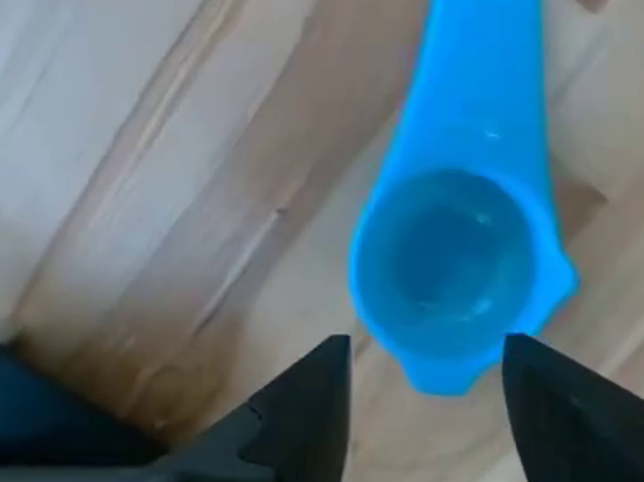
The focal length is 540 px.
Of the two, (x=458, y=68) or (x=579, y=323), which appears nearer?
(x=458, y=68)

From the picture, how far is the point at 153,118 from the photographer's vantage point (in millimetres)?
184

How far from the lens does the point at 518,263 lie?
161mm

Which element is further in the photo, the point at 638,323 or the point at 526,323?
the point at 638,323

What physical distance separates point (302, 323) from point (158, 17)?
109mm

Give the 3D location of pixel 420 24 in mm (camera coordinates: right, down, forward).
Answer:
(31, -68, 170)

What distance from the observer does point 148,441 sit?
0.198 meters

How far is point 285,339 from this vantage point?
0.637 ft

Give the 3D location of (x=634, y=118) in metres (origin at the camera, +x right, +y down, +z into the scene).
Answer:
(0.103, -0.040, 0.168)

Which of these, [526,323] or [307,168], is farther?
[307,168]

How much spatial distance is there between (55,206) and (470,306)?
143mm

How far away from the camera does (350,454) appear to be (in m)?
0.201

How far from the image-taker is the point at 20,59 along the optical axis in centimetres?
18.5

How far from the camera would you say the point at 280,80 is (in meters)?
0.178

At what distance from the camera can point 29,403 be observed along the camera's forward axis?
0.181 metres

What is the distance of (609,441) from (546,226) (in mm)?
97

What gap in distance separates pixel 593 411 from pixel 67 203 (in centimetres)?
17.8
